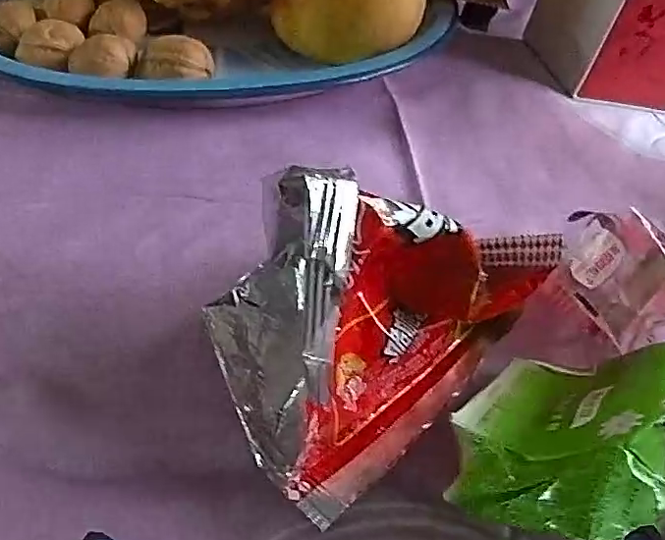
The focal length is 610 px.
farther object (the spot at x=473, y=38 | the spot at x=31, y=456): the spot at x=473, y=38
distance from camera to the spot at x=391, y=492: 172 millimetres
camera-to-spot at x=316, y=35 distance: 289 millimetres
depth separation the spot at x=498, y=518 to the spot at x=410, y=296: 42 millimetres
the spot at x=200, y=179 camera depth: 243 millimetres
Distance (the spot at x=391, y=492, the spot at x=498, y=518): 42 millimetres
